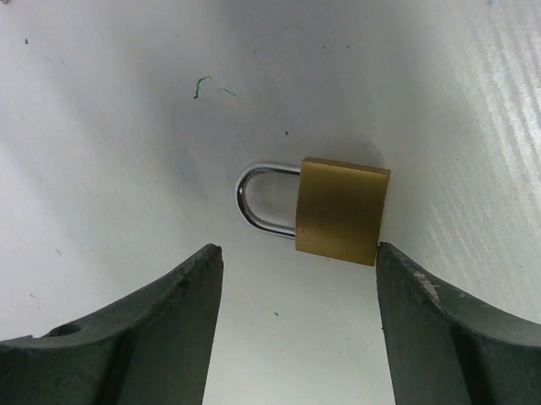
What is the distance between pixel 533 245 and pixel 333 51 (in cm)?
9.7

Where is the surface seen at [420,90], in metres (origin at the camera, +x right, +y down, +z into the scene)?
(0.050, -0.037, 0.127)

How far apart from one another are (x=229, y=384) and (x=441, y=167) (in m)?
0.154

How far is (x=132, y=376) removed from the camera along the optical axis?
0.072 m

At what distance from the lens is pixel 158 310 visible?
0.089 metres

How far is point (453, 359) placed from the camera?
7.0 cm

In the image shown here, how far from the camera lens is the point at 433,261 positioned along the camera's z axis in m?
0.146

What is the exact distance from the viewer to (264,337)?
0.189 m

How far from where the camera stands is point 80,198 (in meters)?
0.198

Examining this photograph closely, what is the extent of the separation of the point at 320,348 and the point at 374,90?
0.379 feet

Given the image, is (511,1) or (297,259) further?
(297,259)

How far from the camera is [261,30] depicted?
0.139 m

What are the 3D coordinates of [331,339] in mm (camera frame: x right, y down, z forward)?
(28, 61, 176)

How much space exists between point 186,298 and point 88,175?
0.114m

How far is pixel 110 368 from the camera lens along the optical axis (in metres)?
0.064

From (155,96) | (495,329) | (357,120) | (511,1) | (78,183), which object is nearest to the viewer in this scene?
(495,329)

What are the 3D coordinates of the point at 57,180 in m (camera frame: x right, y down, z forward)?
(-0.101, -0.011, 0.198)

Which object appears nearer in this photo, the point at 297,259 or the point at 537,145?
the point at 537,145

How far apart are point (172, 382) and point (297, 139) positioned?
9.1cm

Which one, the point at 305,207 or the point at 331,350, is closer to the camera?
the point at 305,207

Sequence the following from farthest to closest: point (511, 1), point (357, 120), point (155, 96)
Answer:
point (155, 96), point (357, 120), point (511, 1)

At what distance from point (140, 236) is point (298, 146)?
3.60 inches

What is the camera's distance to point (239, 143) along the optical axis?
0.157 meters
